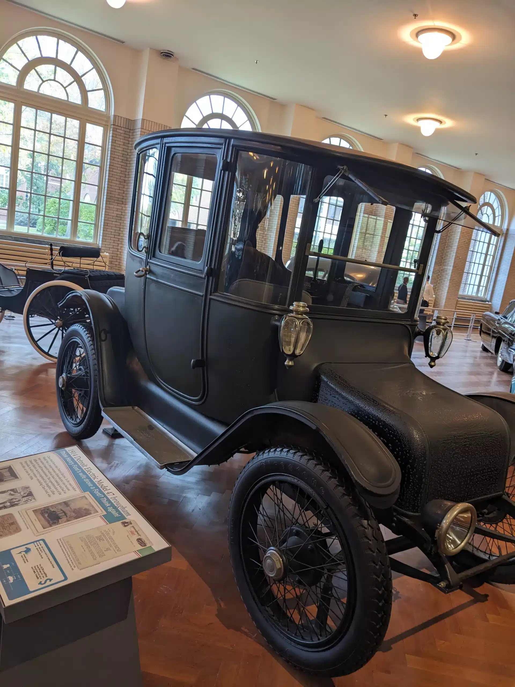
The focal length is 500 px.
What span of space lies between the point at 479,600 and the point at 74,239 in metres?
9.97

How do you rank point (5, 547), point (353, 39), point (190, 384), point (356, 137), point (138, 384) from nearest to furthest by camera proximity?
point (5, 547) → point (190, 384) → point (138, 384) → point (353, 39) → point (356, 137)

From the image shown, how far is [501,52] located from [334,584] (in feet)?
28.5

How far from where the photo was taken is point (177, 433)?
2801mm

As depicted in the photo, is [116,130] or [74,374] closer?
[74,374]

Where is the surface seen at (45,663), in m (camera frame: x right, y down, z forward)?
(-0.55, 0.83, 1.29)

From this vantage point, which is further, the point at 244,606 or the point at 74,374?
the point at 74,374

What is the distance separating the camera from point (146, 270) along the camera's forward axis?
2916 mm

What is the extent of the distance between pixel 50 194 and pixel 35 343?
19.2ft

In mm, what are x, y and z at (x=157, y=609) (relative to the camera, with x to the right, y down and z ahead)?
(-407, 1086, 2043)

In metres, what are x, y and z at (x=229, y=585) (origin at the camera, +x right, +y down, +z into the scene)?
(-0.12, 1.09, 2.24)

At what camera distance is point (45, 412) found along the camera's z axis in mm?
3904

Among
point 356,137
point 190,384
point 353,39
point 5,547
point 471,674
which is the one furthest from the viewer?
point 356,137

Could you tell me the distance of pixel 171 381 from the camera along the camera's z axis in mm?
2859

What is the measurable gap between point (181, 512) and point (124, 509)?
4.30 ft

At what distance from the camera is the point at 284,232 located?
2.28 m

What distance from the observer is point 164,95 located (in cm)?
1030

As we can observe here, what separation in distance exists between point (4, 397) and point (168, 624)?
281cm

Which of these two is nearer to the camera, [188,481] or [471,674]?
[471,674]

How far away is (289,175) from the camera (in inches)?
85.4

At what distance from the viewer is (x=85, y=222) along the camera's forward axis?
34.5 feet

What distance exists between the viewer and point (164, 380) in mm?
2936

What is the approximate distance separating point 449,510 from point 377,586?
0.35 metres
